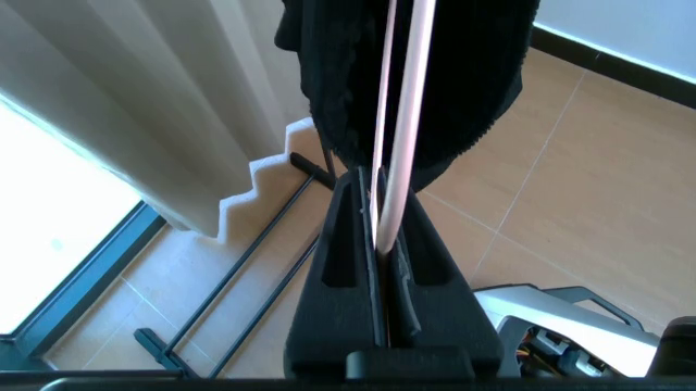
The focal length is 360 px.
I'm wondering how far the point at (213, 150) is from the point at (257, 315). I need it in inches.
It comes to 20 inches.

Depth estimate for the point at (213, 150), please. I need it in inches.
38 inches or so.

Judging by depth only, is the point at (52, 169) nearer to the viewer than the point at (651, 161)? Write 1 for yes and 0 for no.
1

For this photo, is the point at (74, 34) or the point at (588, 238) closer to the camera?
Closer: the point at (74, 34)

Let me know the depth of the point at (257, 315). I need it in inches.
It's 42 inches away.

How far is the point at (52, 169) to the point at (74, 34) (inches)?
Straight line: 19 inches.

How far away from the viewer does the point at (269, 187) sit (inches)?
I'd estimate 49 inches.

